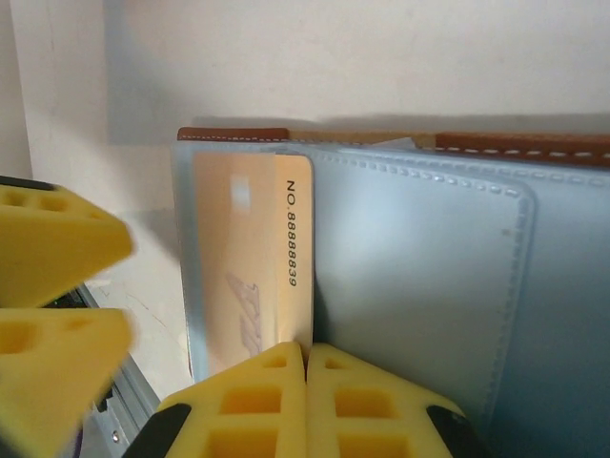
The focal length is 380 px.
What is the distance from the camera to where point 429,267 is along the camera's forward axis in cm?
6.6

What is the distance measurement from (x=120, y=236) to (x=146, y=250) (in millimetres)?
52

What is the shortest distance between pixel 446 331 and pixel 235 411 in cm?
4.2

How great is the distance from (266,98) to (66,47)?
0.241 meters

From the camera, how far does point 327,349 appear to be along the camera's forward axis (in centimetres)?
8.6

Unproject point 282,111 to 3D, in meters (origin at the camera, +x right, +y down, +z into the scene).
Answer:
(-0.006, -0.032, 0.101)

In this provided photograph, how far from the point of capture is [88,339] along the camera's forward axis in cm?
9.8

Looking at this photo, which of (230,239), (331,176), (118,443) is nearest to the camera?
(331,176)

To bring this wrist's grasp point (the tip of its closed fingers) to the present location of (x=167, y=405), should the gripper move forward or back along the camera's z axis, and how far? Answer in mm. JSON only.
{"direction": "back", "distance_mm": 31}

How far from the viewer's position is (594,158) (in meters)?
0.052

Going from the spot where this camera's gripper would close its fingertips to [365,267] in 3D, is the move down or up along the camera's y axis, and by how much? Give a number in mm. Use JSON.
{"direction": "up", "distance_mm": 26}

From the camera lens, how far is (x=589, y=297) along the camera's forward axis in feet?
0.165

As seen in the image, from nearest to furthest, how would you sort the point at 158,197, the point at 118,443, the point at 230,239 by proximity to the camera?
the point at 230,239, the point at 158,197, the point at 118,443

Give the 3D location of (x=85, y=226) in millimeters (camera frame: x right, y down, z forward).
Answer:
(-81, -1, 138)

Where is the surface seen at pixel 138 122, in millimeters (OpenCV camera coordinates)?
(-79, -51, 180)

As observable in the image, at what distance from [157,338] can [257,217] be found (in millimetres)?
143

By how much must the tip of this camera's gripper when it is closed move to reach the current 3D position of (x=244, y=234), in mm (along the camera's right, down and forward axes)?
(-17, -32, 7)

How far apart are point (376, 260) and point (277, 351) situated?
3.2 cm

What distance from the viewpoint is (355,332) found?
8.1 centimetres

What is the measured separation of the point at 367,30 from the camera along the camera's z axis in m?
0.078

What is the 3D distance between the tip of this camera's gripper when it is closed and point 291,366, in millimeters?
18

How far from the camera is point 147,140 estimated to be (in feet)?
0.574

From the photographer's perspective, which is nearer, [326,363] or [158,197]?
[326,363]

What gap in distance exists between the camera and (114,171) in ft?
0.717

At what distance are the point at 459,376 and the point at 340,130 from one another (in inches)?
2.24

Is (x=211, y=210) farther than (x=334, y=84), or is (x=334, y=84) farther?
(x=211, y=210)
